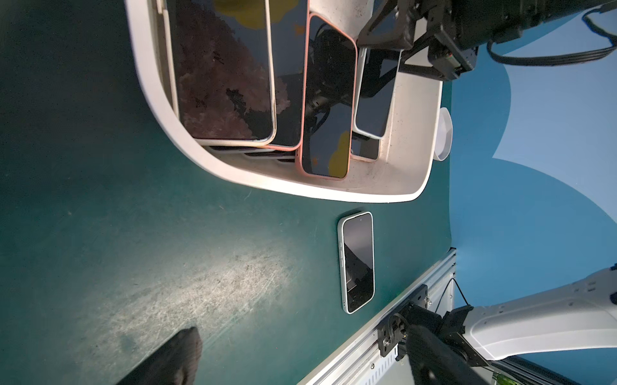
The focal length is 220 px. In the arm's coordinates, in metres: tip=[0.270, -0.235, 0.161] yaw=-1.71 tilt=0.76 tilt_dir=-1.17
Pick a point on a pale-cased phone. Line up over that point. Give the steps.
Pale-cased phone: pixel (373, 97)
Where the gripper would land: (208, 250)
Error right in the image ~ 0.206 m
Error up in the image ~ 0.166 m
Image right, in the arm's axes = (cos(yaw), sin(yaw)) = (cos(-1.71), sin(-1.71)) = (-0.139, -0.990)
Image up, in the arm's axes = (-sin(yaw), cos(yaw)) = (0.990, -0.139)
Move = error right * image right + error up * image up = 0.206 * (-0.139, -0.990) + 0.166 * (0.990, -0.139) = (0.136, -0.227) m
Target = tip + move = (0.270, -0.235) + (0.136, -0.227) = (0.406, -0.462) m
Length of the move = sqrt(0.136**2 + (-0.227)**2) = 0.265 m
Lined up before the move (within 0.02 m)? 0.265 >= 0.02, so no
